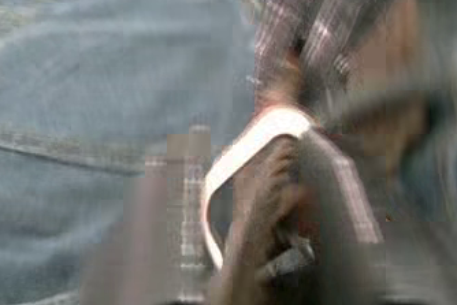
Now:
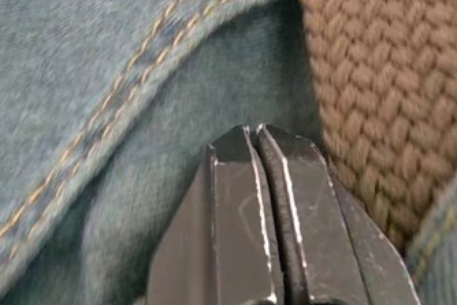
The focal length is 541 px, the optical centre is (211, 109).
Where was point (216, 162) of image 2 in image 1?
moved
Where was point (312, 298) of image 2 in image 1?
moved
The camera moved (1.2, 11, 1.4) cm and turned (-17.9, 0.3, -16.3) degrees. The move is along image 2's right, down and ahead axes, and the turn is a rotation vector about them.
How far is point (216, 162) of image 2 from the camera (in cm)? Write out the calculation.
Same point in image 1: it moved, so can't triangulate
Depth ≈ 7.4 cm
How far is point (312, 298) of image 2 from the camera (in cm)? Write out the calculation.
Same point in image 1: it moved, so can't triangulate
Depth ≈ 6.0 cm
